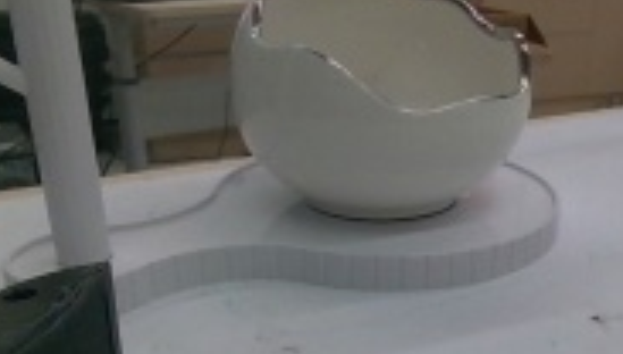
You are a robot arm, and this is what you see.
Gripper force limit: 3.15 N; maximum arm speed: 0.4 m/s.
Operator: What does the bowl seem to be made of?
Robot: It seems to be made of glazed ceramic.
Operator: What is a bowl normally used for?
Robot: A bowl is normally used to hold food or other small items.
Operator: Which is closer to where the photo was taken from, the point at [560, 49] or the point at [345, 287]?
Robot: The point at [345, 287]
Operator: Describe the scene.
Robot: A rounded white bowl with a wavy, shiny metallic-looking rim sits on a curvy pale base on a white surface. A white post rises on the left, with a dark object in the lower left corner. Brown, box-like shapes and other clutter are blurred in the background.
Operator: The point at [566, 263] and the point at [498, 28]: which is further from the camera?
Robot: The point at [498, 28]
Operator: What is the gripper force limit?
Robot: The gripper force limit is 3.15 N.
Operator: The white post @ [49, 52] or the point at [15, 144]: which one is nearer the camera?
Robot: The white post @ [49, 52]
